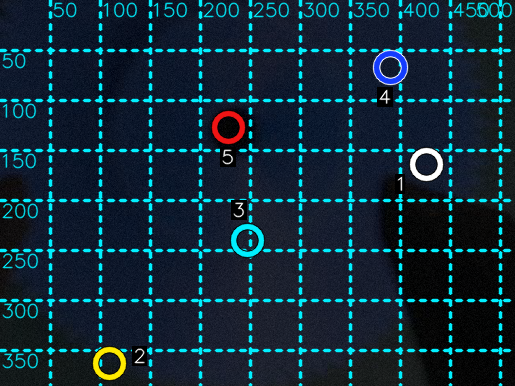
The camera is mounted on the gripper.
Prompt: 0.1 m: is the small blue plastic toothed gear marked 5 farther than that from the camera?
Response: Yes.

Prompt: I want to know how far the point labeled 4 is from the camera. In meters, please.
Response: Around 0.232 m.

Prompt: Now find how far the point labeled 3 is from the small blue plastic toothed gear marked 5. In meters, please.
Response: 0.028 m

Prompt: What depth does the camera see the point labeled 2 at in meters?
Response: Around 0.250 m.

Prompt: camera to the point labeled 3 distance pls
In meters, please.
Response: About 0.223 m from the camera.

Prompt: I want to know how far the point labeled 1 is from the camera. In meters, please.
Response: Around 0.234 m.

